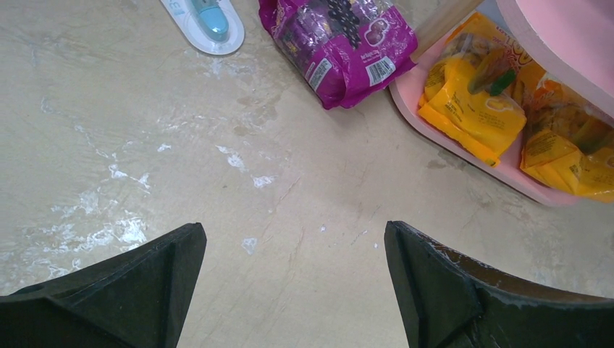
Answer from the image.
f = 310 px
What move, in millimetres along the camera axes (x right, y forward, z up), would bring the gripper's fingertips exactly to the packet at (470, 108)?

207, 240, 111

